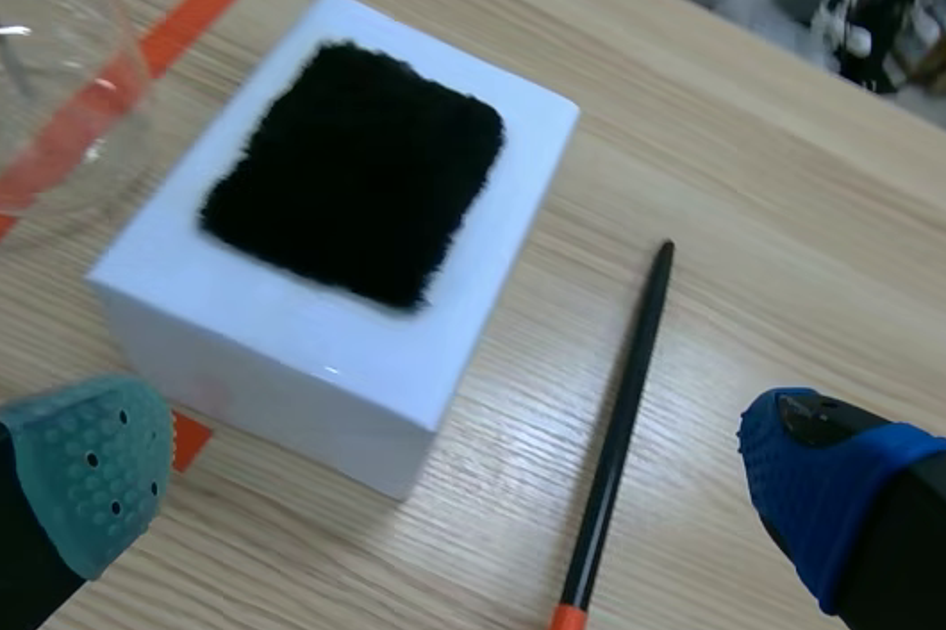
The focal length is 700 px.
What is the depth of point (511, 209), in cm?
24.4
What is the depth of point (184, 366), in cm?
22.8
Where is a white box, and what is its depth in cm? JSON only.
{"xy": [343, 379], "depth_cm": 20.5}
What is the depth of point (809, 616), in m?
0.300
